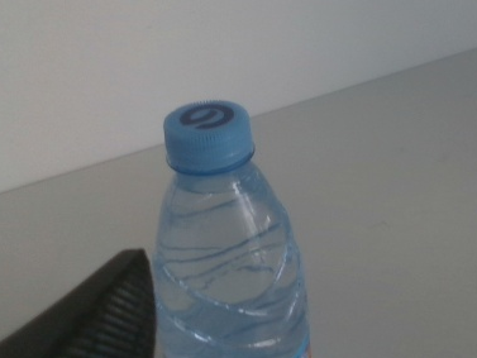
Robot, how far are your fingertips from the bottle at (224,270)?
~10.9cm
